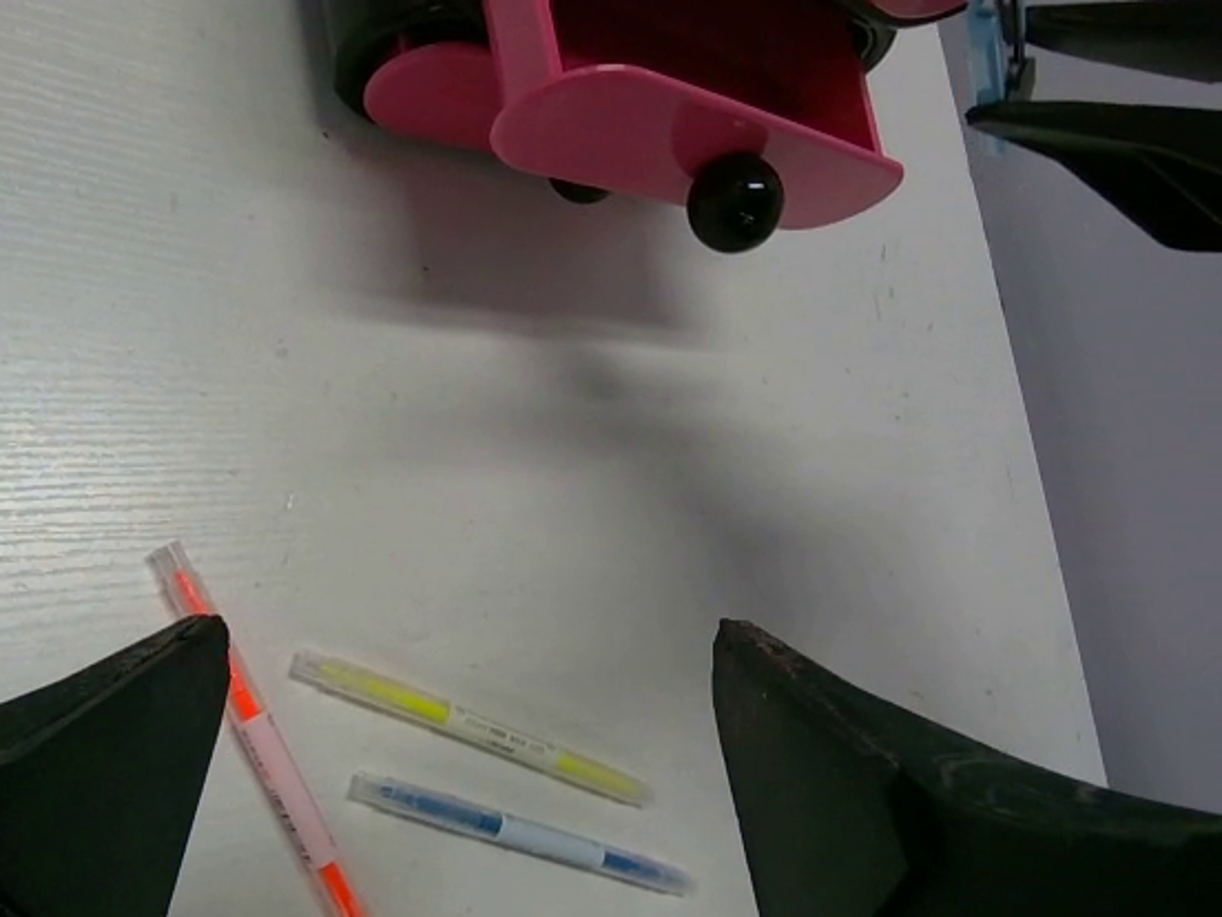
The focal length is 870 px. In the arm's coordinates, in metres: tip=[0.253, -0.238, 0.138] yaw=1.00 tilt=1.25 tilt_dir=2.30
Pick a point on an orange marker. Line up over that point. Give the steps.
Orange marker: pixel (264, 747)
Going straight down, the gripper lands at: (200, 692)
Error right in the image ≈ 0.018 m
Error up in the image ≈ -0.015 m
Image right, in the arm's axes = (cos(yaw), sin(yaw)) = (cos(1.00), sin(1.00)) = (0.540, 0.841)
Image up, in the arm's axes = (-sin(yaw), cos(yaw)) = (-0.841, 0.540)
Move = error right × image right + error up × image up = 0.018 × (0.540, 0.841) + (-0.015) × (-0.841, 0.540) = (0.022, 0.007) m
New position = tip + move = (0.253, -0.238) + (0.022, 0.007) = (0.275, -0.231) m
Length of the move = √(0.022² + 0.007²) = 0.023 m
Lined up already (within 0.02 m)? 0.023 ≥ 0.02, so no
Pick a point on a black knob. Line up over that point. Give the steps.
Black knob: pixel (738, 193)
Going straight down, the gripper lands at: (200, 692)
Error right in the image ≈ 0.114 m
Error up in the image ≈ 0.153 m
Image right, in the arm's axes = (cos(yaw), sin(yaw)) = (cos(1.00), sin(1.00)) = (0.540, 0.841)
Image up, in the arm's axes = (-sin(yaw), cos(yaw)) = (-0.841, 0.540)
Move = error right × image right + error up × image up = 0.114 × (0.540, 0.841) + 0.153 × (-0.841, 0.540) = (-0.067, 0.178) m
New position = tip + move = (0.253, -0.238) + (-0.067, 0.178) = (0.186, -0.060) m
Length of the move = √((-0.067)² + 0.178²) = 0.190 m
Lined up already (within 0.02 m)? 0.190 ≥ 0.02, so no
